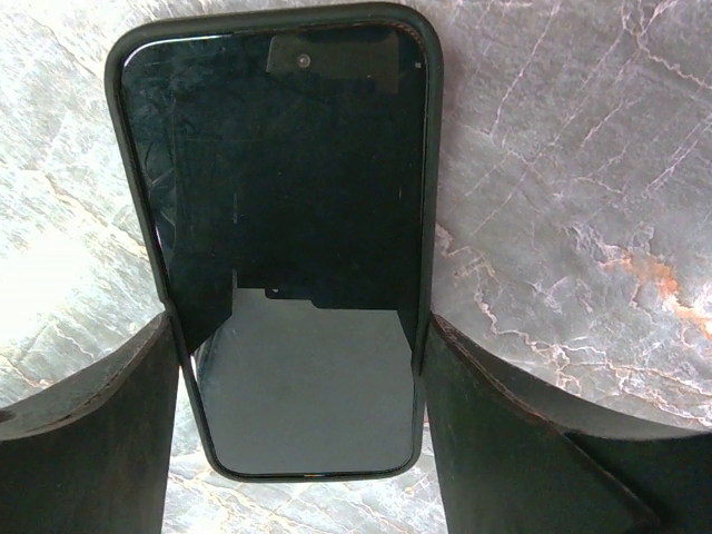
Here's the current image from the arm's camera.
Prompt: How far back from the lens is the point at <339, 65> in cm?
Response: 10.6cm

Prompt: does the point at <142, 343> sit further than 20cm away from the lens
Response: no

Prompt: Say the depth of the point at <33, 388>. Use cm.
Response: 16.1cm

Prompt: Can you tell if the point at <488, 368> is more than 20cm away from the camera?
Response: no

